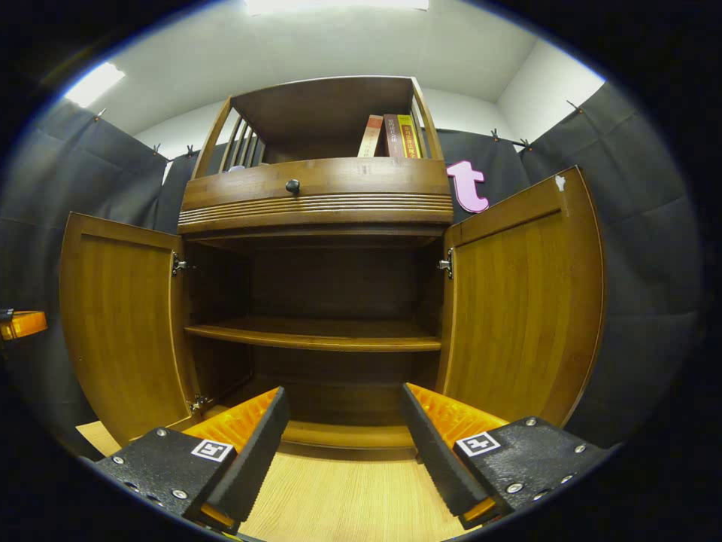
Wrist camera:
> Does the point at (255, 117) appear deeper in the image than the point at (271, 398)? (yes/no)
yes
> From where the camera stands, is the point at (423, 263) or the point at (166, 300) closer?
the point at (166, 300)
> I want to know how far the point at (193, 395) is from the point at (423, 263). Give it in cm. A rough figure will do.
70 cm
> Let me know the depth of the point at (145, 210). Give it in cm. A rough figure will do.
88 cm
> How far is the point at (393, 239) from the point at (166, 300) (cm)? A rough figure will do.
50 cm
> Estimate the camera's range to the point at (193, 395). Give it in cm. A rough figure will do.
40 cm
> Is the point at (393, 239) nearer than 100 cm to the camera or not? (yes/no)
yes
